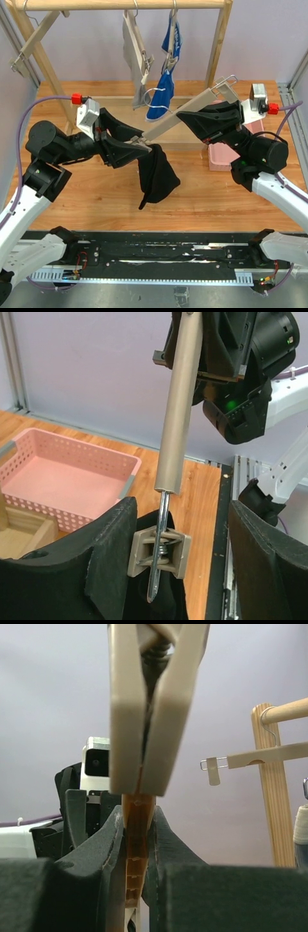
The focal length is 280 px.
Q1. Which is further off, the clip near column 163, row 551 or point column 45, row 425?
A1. Point column 45, row 425

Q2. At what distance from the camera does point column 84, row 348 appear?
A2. 0.813 meters

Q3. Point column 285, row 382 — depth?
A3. 0.363 meters

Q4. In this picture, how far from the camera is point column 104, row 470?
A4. 0.725 meters

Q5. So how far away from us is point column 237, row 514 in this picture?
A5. 0.115 meters

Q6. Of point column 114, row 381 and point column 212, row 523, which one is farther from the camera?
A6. Point column 114, row 381

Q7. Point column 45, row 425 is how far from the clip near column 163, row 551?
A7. 0.824 meters

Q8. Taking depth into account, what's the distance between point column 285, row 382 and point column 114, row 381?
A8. 0.585 meters

